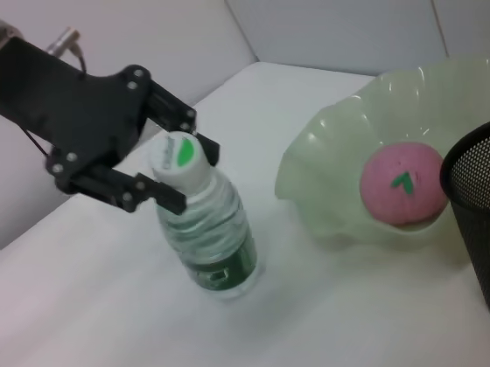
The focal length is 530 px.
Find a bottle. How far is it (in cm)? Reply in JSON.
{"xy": [211, 238], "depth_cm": 38.7}
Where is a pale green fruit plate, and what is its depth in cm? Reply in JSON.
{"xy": [430, 105], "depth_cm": 48.7}
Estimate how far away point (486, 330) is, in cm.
32.3
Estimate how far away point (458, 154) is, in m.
0.297
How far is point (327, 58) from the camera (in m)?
0.710
